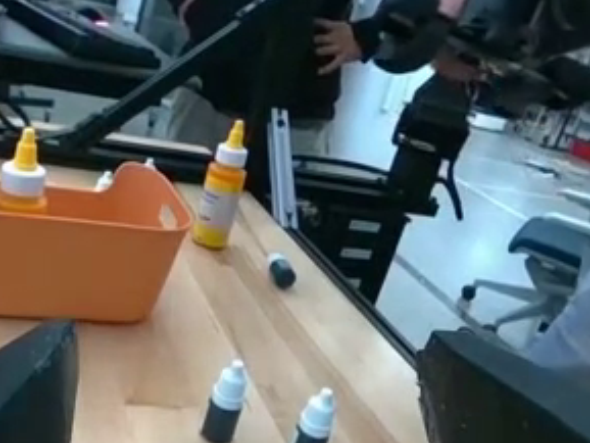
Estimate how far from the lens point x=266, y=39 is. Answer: Somewhere near 77.9 cm.
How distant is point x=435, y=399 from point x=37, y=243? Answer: My estimate is 35.0 cm.
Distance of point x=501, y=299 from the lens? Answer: Point x=501, y=299 sits about 239.6 cm away.
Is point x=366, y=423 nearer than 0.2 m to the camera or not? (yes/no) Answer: No.
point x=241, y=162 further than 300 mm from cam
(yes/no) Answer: Yes.
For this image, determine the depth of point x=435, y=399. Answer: Depth: 10.3 cm.
